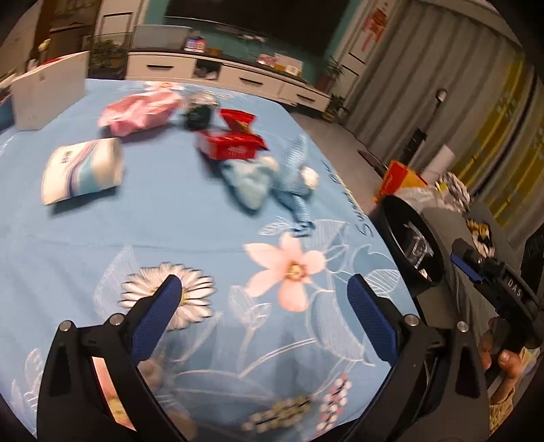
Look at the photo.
Farther one, point [391, 256] or the red wrapper at [231, 145]?
a: the red wrapper at [231, 145] b: point [391, 256]
b
the table at [170, 218] vs point [288, 361], which is further away
a: point [288, 361] b: the table at [170, 218]
b
Who's closer to the camera, point [355, 189] or point [277, 134]?
a: point [277, 134] b: point [355, 189]
a
Please tell me the depth of point [114, 253] as seen from the camera.
a: 14.5 centimeters b: 21.7 centimeters
a
